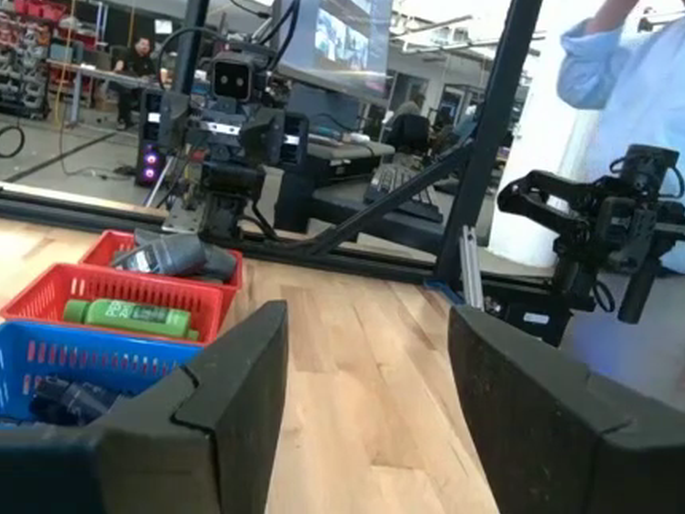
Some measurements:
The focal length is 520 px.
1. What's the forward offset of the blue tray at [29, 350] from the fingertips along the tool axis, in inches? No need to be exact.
9 in ahead.
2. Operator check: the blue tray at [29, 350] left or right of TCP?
Left, as far as I can tell.
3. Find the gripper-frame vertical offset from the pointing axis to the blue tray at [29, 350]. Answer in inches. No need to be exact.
Move 6 in down.
